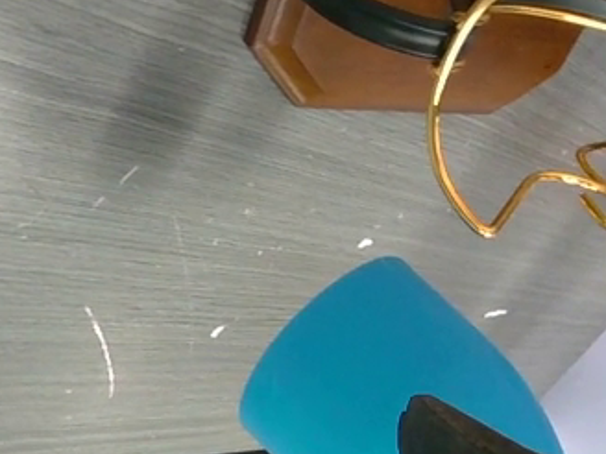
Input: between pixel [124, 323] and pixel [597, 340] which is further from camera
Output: Pixel [597, 340].
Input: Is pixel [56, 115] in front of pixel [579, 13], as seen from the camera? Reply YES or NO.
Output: YES.
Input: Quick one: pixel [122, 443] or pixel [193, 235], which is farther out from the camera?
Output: Pixel [122, 443].
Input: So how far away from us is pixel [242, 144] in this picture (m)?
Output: About 0.342m.
